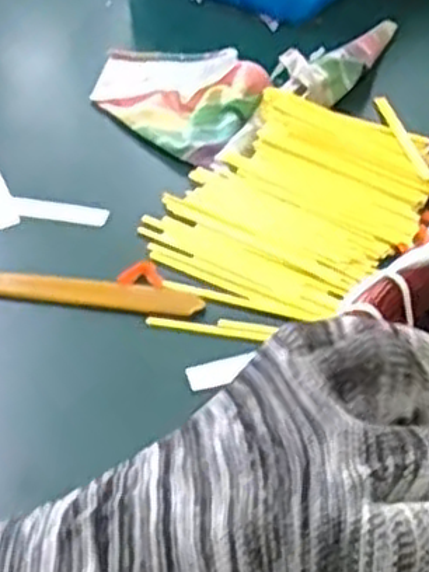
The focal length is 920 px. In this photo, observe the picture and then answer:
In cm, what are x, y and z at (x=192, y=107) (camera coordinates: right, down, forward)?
(-1.4, -11.8, 60.8)

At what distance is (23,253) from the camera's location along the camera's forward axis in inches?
21.41

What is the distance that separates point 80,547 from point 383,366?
0.08 meters

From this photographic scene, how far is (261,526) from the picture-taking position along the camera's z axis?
18.5 cm

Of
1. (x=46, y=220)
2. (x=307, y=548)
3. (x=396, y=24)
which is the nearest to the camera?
(x=307, y=548)

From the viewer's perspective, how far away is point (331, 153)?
575mm

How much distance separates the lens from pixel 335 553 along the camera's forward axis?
18.1 cm

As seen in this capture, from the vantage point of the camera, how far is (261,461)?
0.20 meters

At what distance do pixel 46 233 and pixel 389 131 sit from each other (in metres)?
0.23

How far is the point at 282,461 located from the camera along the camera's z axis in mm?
197

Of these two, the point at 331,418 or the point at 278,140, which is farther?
the point at 278,140

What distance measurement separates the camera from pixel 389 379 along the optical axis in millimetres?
205

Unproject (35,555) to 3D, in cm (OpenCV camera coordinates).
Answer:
(-4.0, 6.0, 20.7)

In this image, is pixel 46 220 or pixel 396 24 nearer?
pixel 46 220

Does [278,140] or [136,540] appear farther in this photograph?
[278,140]

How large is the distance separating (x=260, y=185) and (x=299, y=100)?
7.8cm

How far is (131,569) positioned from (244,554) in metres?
0.03

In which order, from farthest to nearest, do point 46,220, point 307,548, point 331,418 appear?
point 46,220
point 331,418
point 307,548

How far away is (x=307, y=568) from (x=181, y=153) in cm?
42.9

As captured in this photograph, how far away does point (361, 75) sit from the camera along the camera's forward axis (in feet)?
2.04

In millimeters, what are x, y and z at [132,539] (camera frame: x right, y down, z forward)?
(-18, 54, 199)

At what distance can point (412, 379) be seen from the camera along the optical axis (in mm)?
207

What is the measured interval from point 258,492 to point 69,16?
64.8cm
